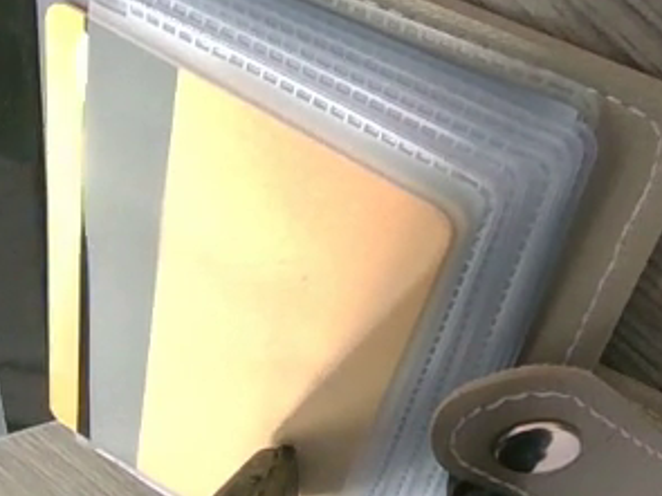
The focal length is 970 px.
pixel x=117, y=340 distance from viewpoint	14 centimeters
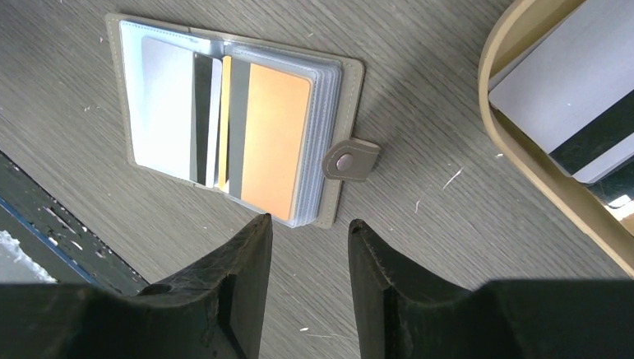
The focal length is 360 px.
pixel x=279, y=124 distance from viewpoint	19 centimeters
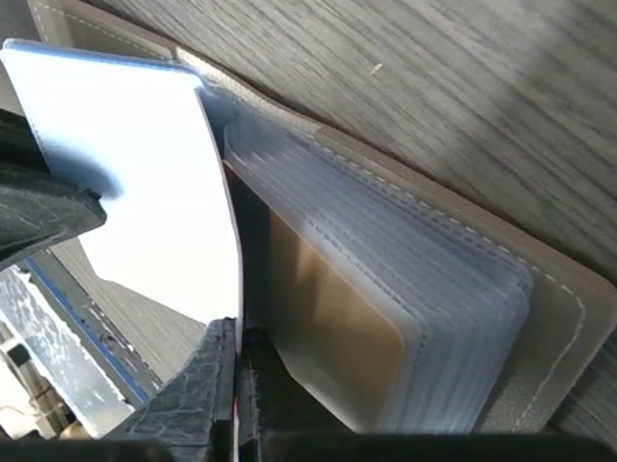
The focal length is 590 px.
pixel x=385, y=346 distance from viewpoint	10 centimeters
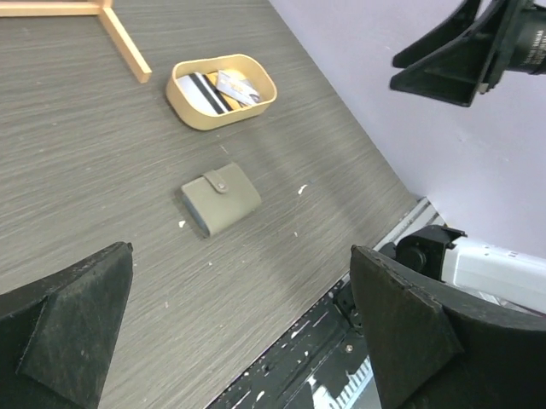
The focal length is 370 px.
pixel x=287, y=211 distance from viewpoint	58 centimeters
